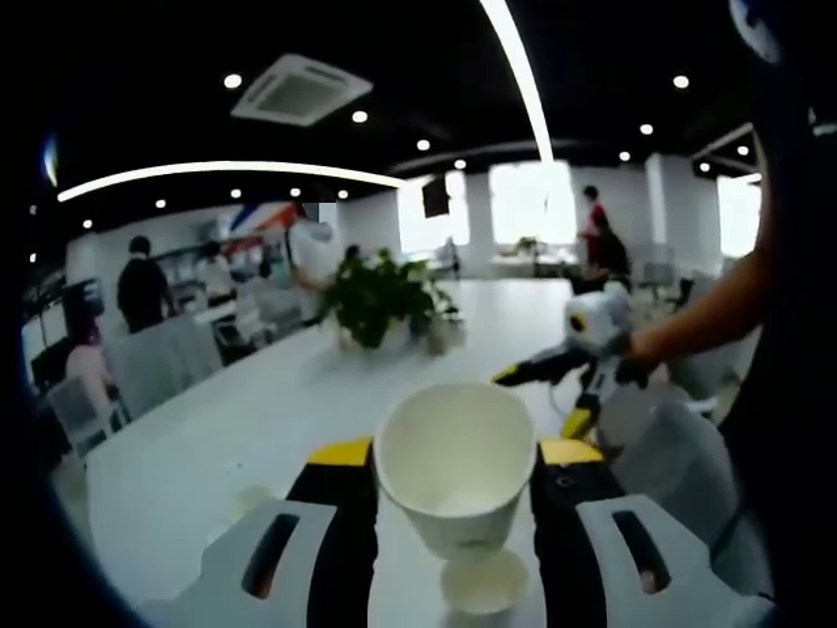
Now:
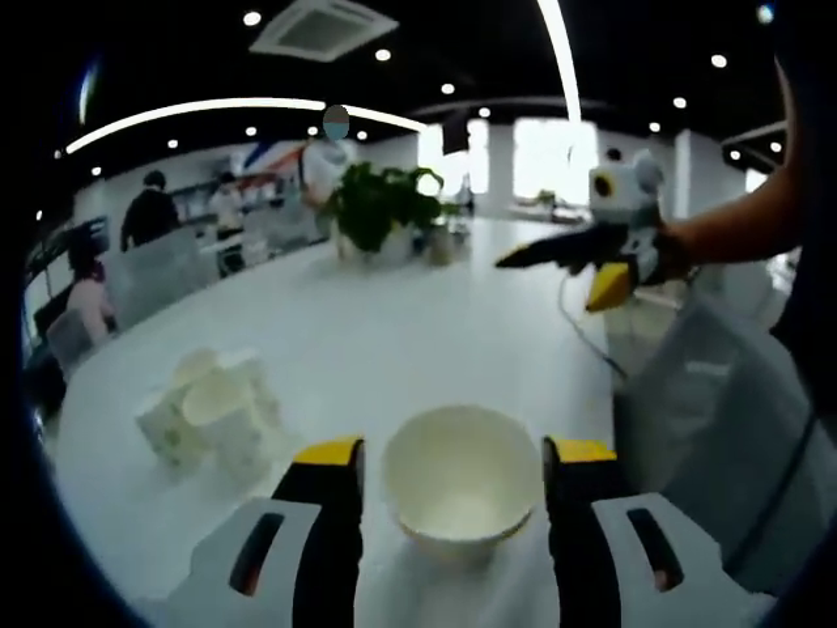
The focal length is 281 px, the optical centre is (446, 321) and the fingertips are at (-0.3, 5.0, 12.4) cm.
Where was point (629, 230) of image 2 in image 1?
[598, 362]
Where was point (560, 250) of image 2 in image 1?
[541, 370]
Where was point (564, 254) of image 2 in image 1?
[544, 373]
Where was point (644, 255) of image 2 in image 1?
[606, 392]
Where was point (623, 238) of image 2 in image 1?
[591, 373]
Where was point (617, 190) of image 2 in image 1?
[589, 325]
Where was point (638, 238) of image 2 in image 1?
[604, 372]
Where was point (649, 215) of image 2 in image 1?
[616, 345]
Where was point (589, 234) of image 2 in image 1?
[565, 356]
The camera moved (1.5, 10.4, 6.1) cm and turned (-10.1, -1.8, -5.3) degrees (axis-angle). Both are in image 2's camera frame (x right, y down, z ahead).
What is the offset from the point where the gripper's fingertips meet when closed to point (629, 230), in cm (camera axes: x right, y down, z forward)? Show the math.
In image 1: (598, 362)
Lens distortion: too large to triangulate
Depth: about 22.4 cm
Right of the camera: about 18.3 cm
Down from the camera: about -9.0 cm
Offset = (right, down, depth) - fingertips = (18.3, -9.0, 22.4) - (-0.3, 5.0, 12.4) = (18.6, -14.0, 10.0) cm
Between the fingers? no
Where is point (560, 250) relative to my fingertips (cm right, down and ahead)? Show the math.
In image 1: (541, 370)
Lens distortion: too large to triangulate
Depth: about 28.9 cm
Right of the camera: about 12.8 cm
Down from the camera: about -8.0 cm
Offset = (right, down, depth) - fingertips = (12.8, -8.0, 28.9) - (-0.3, 5.0, 12.4) = (13.1, -13.0, 16.5) cm
Between the fingers? no
